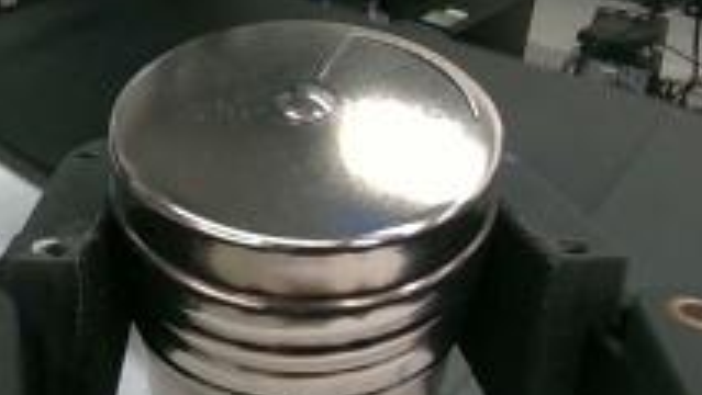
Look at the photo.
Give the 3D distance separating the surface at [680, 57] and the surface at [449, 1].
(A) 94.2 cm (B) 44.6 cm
A
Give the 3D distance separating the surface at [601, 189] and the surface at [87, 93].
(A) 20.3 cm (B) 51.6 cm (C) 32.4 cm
A
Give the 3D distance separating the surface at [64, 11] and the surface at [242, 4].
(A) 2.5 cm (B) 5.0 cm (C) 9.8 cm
C
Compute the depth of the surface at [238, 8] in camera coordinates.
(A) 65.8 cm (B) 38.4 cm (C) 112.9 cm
B
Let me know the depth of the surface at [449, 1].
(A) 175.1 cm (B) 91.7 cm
A
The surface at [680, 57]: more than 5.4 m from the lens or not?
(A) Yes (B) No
B
